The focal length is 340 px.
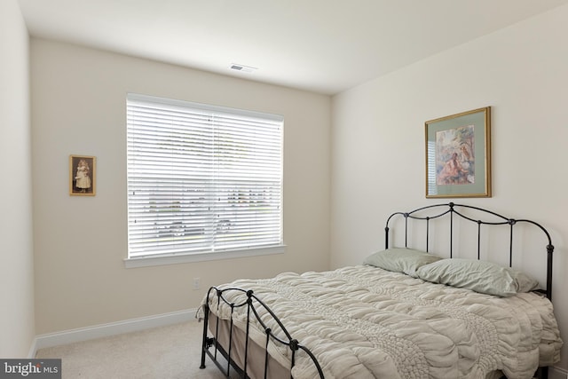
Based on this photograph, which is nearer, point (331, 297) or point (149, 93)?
point (331, 297)

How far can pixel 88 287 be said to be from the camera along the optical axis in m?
3.14

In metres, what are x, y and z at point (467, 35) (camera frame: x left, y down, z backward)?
(-1.55, -1.30, -2.89)

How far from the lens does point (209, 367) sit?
265 cm

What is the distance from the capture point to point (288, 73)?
3762 mm

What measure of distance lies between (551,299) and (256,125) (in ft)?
10.5

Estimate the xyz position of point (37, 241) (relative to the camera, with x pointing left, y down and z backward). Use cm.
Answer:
(213, 45, -295)

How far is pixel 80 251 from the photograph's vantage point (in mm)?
3113

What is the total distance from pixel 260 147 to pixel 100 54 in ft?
6.12

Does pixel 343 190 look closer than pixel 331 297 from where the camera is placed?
No

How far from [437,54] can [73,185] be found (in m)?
3.59

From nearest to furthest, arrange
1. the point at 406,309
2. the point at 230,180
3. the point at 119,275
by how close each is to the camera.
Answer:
the point at 406,309, the point at 119,275, the point at 230,180

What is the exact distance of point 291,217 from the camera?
4.32 metres

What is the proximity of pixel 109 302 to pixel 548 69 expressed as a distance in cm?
414

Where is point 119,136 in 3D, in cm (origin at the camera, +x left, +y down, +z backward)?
(158, -51, -329)

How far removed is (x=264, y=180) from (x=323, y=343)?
2724 mm

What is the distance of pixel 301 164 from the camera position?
439cm

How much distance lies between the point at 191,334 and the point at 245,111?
2434 mm

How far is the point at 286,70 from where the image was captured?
3.69m

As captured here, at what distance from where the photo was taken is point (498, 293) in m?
2.32

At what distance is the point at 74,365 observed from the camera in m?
2.66

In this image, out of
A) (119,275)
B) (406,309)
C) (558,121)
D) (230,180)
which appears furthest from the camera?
(230,180)

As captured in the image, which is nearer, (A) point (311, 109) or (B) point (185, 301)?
(B) point (185, 301)
